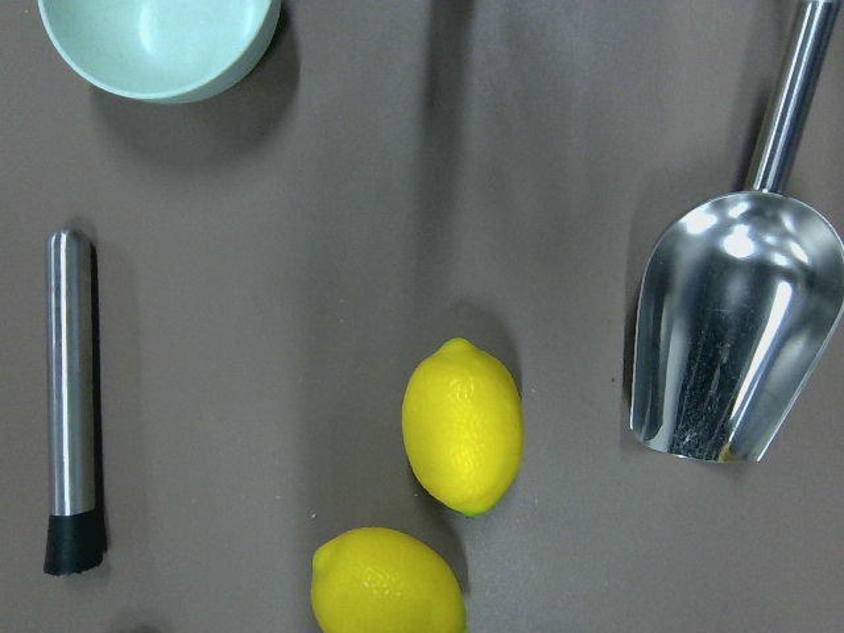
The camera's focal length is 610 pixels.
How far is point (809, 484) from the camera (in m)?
0.340
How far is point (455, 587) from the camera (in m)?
0.333
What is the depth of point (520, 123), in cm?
35.5
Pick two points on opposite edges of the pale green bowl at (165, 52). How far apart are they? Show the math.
Physical size: about 10.9 cm
Opposite edges: (58, 51), (264, 51)
Size in the image = 264 - 58 = 206 px
